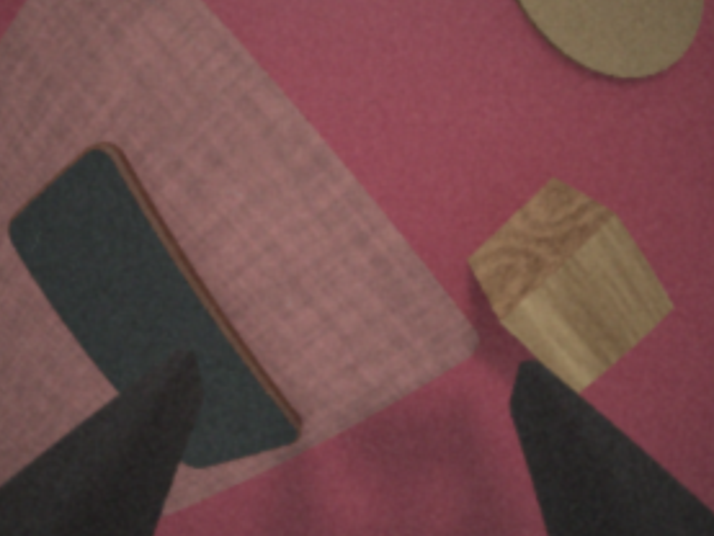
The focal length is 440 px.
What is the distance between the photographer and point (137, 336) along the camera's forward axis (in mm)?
168

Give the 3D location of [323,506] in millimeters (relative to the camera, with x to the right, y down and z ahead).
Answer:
(-19, 136, 225)

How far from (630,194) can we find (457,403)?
0.388 ft

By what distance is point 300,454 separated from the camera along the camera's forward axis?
206 mm

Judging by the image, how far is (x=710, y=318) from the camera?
0.173 m

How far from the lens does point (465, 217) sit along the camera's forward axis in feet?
0.509

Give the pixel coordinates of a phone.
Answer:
[145, 302]

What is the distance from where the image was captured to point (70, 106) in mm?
137

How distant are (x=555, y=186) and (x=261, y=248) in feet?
0.359

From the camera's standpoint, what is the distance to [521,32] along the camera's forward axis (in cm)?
12.7

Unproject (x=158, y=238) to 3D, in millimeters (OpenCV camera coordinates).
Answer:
(-73, -11, 150)

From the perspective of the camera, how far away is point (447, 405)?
19.1 cm

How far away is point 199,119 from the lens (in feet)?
0.461

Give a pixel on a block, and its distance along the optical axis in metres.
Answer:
(570, 284), 0.115 metres

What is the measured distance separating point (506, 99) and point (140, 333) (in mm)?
169
